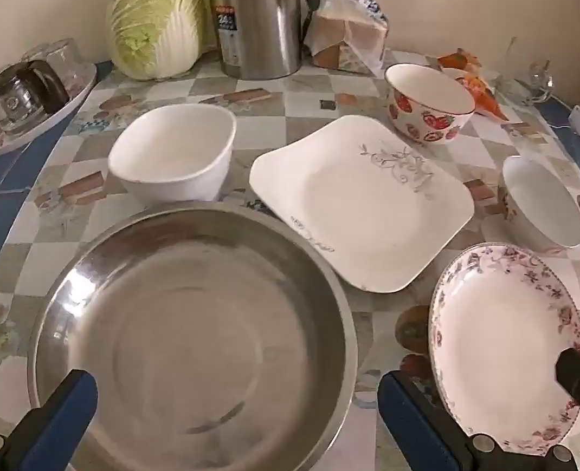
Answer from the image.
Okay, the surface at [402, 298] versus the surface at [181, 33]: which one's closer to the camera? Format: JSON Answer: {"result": "surface at [402, 298]"}
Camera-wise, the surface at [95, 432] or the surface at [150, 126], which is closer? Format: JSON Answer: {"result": "surface at [95, 432]"}
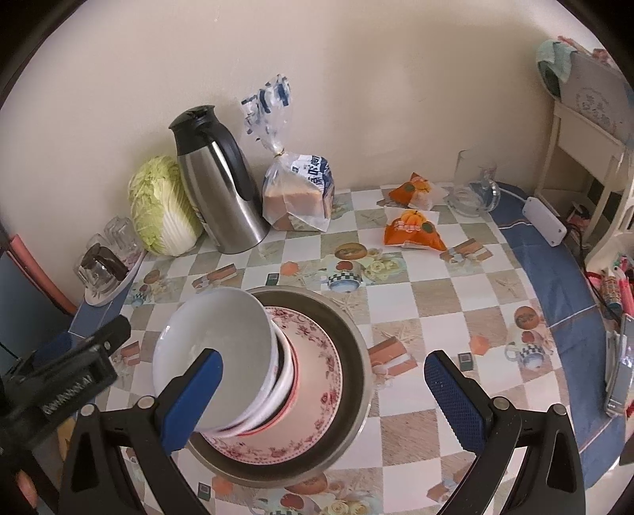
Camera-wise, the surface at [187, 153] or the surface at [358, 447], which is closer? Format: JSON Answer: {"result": "surface at [358, 447]"}
